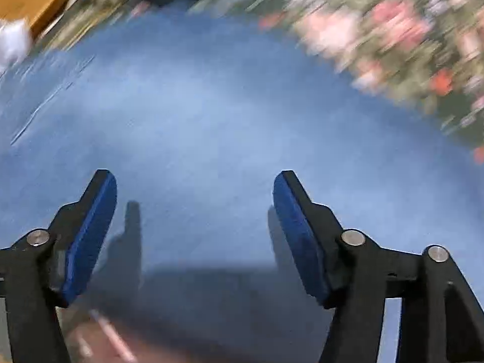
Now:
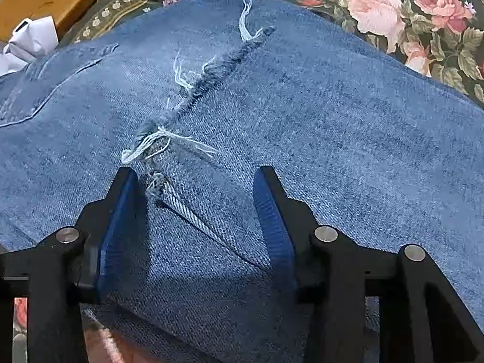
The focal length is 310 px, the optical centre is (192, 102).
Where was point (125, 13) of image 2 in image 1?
[96, 22]
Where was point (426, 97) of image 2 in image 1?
[377, 110]
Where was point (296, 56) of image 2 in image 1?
[257, 76]
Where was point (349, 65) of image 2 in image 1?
[305, 84]
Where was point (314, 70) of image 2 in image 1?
[273, 89]
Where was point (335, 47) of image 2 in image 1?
[293, 66]
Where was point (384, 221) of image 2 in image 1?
hidden
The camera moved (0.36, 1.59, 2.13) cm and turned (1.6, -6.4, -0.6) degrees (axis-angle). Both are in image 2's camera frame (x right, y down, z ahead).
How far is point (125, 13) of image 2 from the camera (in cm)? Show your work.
Match in image 1: (96, 22)
Lens distortion: too large to triangulate
Depth ≈ 39.0 cm
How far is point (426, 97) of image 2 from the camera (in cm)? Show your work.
Match in image 1: (377, 110)
Lens distortion: too large to triangulate
Depth ≈ 14.5 cm
